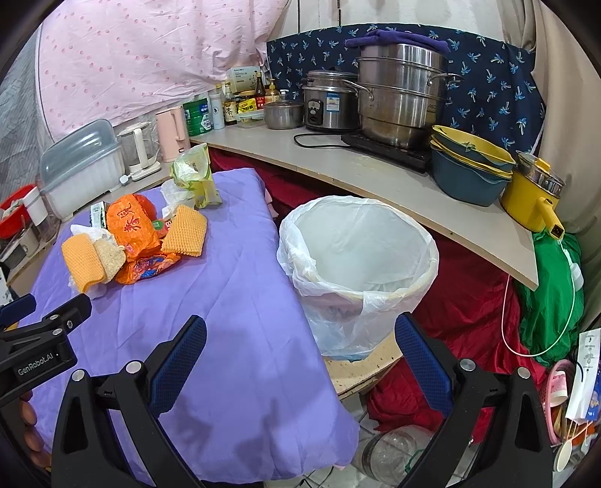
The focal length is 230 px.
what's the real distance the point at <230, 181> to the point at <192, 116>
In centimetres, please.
~64.3 centimeters.
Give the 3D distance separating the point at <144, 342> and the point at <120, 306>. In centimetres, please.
~9.2 centimeters.
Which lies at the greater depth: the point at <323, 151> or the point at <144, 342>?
The point at <323, 151>.
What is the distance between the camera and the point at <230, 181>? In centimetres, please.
~58.6 centimeters.
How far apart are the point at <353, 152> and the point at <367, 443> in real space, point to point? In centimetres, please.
~103.4 centimeters.
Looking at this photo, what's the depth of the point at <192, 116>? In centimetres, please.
~88.9 centimeters.
